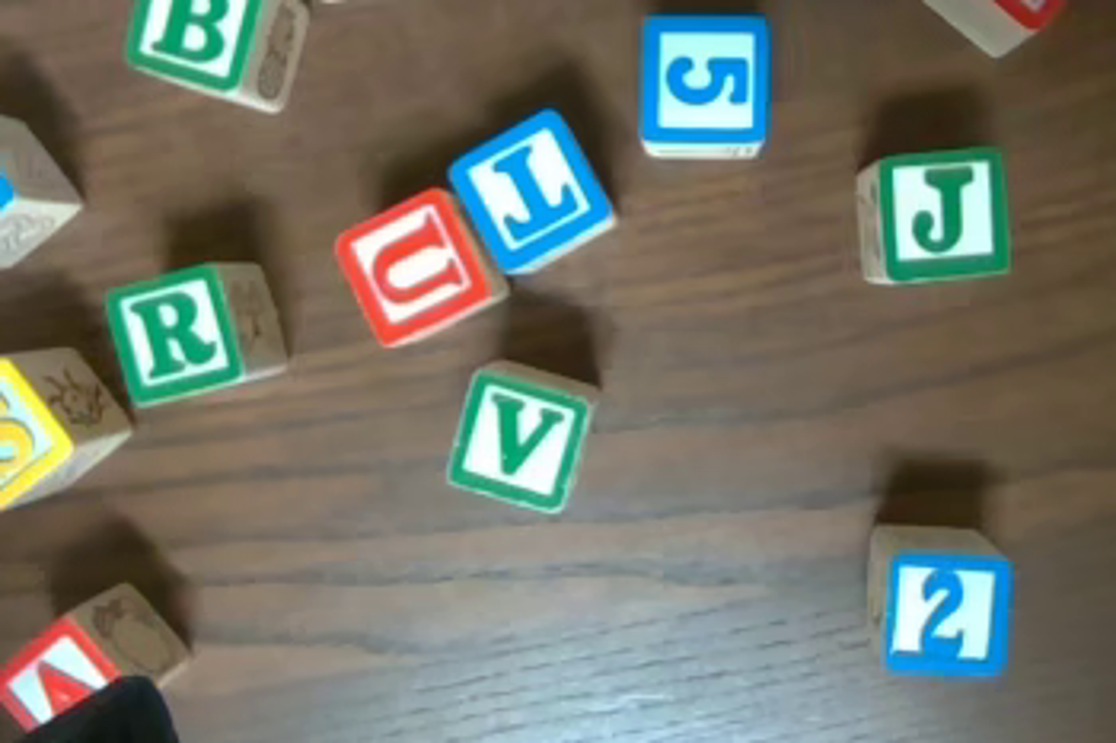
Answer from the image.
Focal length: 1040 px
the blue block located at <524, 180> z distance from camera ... 24.9 cm
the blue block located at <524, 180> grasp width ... 3.1 cm
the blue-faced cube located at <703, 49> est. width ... 3.0 cm
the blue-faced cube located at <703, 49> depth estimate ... 24.4 cm
